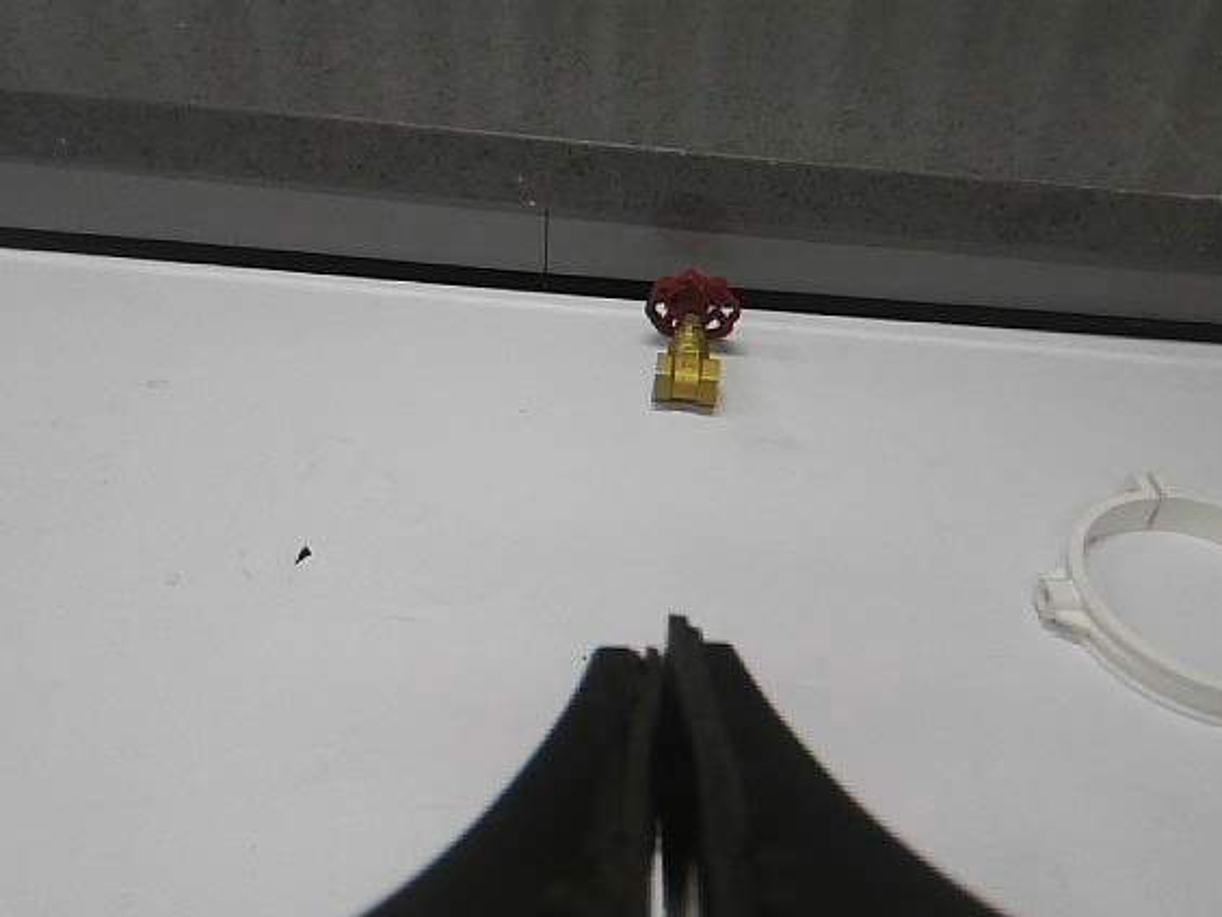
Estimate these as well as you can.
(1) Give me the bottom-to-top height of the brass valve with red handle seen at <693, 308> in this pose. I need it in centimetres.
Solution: 4.0
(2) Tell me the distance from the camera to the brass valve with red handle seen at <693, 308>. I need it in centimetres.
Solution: 57.8
